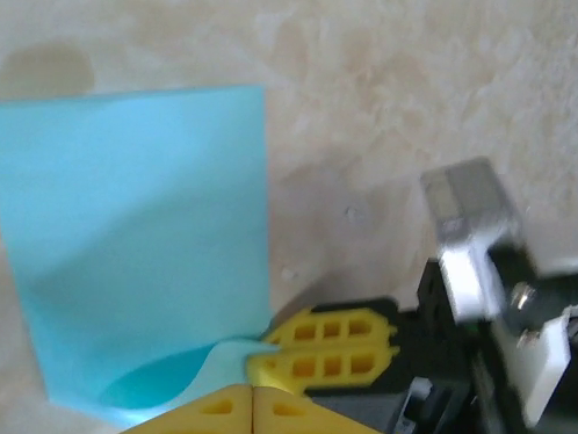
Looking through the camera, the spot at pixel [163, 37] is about 6 in away.
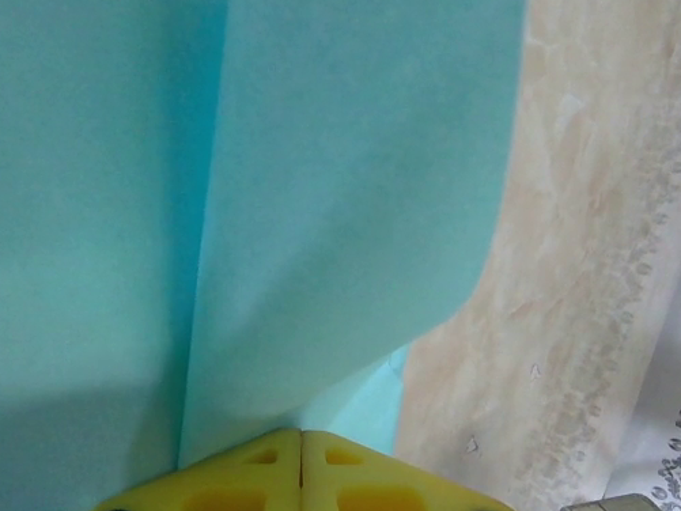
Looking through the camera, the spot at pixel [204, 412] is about 3 in away.
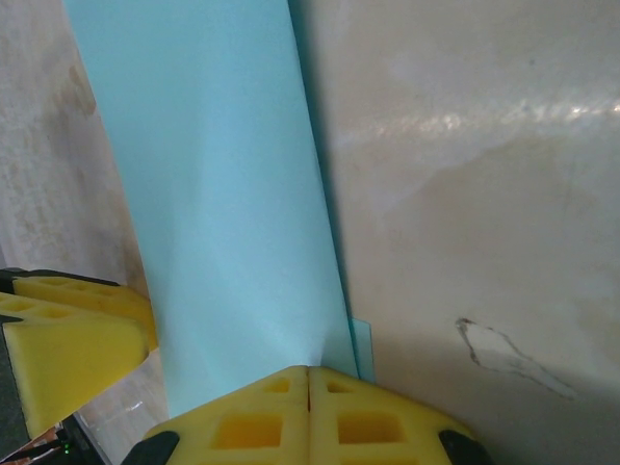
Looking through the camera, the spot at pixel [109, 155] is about 6 in away.
